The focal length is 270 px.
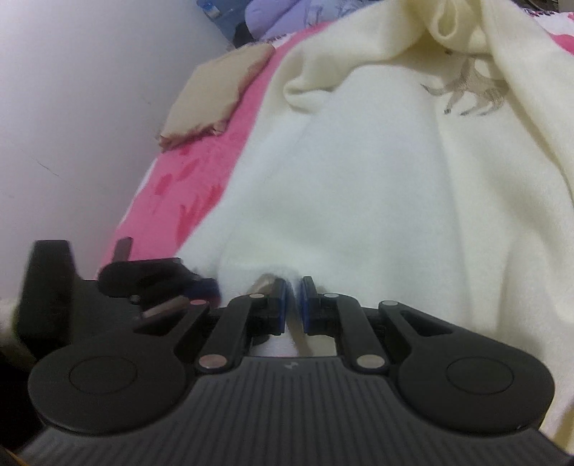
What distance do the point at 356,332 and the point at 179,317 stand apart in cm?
5.6

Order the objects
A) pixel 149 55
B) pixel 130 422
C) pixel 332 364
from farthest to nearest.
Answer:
pixel 149 55
pixel 332 364
pixel 130 422

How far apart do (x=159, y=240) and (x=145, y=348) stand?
0.324 meters

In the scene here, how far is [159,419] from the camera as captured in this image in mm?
38

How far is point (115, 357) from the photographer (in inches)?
2.03

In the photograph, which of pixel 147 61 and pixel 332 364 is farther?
pixel 147 61

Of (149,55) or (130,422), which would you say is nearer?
(130,422)

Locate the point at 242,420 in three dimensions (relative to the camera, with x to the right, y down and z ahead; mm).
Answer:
(-10, 36, 41)

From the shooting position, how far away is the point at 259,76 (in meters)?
0.399

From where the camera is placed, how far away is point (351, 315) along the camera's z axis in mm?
83

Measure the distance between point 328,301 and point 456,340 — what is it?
49 millimetres

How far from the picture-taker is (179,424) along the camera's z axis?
1.50 inches

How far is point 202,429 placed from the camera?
3.8 centimetres

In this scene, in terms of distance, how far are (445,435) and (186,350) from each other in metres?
0.065

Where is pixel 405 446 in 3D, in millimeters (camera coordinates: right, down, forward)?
(20, 38, 33)

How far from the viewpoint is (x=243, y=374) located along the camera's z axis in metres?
0.054

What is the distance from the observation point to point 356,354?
6.1cm
